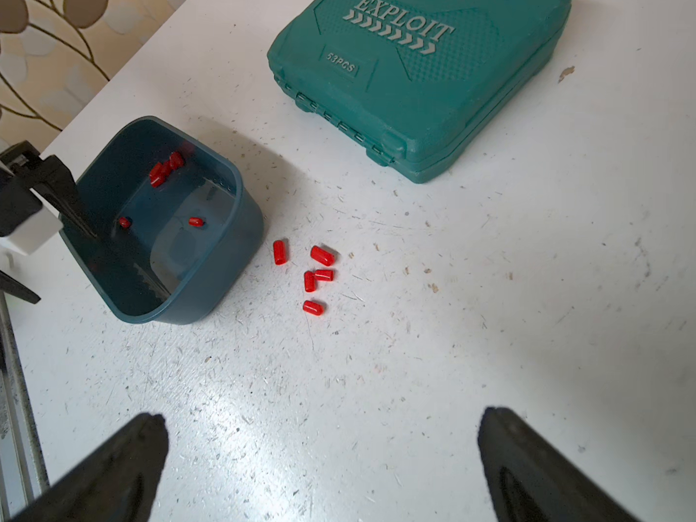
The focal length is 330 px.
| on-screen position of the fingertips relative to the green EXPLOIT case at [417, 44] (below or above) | below |
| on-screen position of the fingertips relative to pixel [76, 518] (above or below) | above |
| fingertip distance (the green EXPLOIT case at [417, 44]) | 311 mm |
